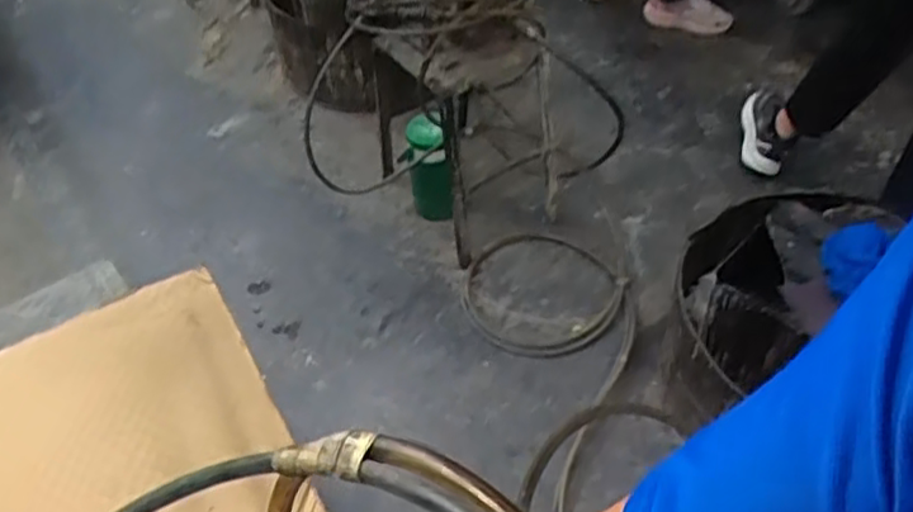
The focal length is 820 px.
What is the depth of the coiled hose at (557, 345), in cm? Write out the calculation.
Endpoints: (461, 295), (624, 295)
Physical size ≈ 35.3 cm
Size in pixels = 624 - 461 = 163 px
Depth = focal length × physical size / size in pixels = 820 × 35.3 / 163 = 177.6 cm
